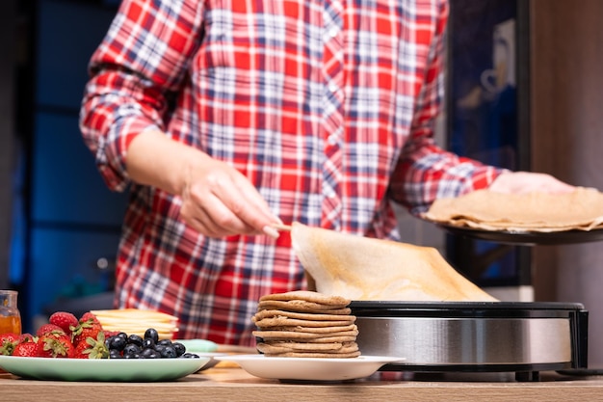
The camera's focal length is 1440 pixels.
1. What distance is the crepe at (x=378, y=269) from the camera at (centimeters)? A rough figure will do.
181
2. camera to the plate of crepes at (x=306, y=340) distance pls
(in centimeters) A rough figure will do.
156
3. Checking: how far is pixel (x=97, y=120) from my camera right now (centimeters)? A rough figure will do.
230
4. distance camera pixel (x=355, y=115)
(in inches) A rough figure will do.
96
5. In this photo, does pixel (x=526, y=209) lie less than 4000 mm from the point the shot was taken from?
yes
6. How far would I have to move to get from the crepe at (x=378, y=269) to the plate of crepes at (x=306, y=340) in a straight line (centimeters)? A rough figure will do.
28
